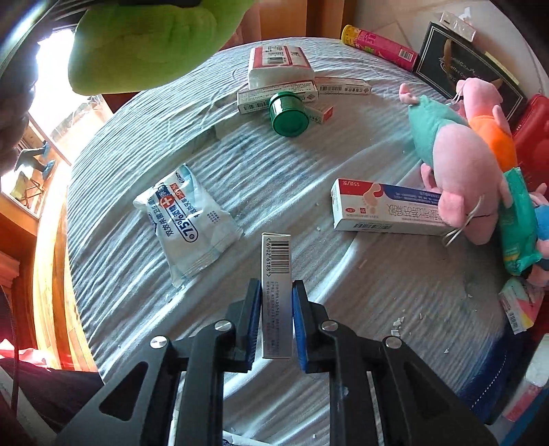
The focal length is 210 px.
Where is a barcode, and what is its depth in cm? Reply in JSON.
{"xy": [280, 256], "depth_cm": 12.1}
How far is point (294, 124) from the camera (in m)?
0.211
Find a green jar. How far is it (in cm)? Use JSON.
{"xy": [288, 115], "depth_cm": 19.9}
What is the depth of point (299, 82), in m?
0.217
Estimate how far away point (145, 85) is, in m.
0.096
